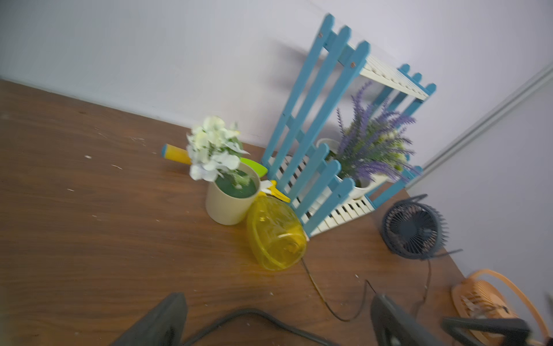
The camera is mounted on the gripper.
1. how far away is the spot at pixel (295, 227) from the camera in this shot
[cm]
32.2cm.
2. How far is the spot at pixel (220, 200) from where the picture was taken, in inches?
12.7in.
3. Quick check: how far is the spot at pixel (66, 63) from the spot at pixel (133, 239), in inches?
13.5in.
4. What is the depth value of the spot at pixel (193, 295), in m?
0.274m.
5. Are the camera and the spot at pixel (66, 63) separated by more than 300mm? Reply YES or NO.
YES.
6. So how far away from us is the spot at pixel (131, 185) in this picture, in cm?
34.3cm.
